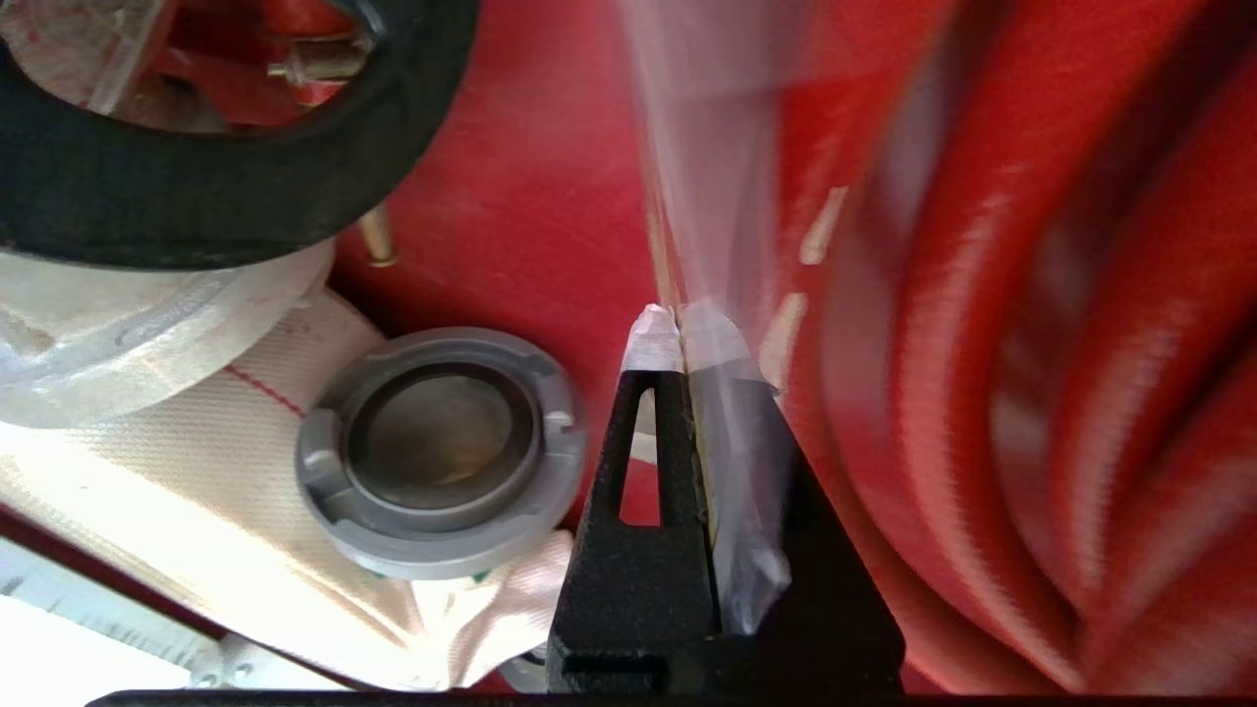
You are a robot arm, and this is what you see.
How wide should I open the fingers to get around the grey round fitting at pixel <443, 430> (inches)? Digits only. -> 4.1
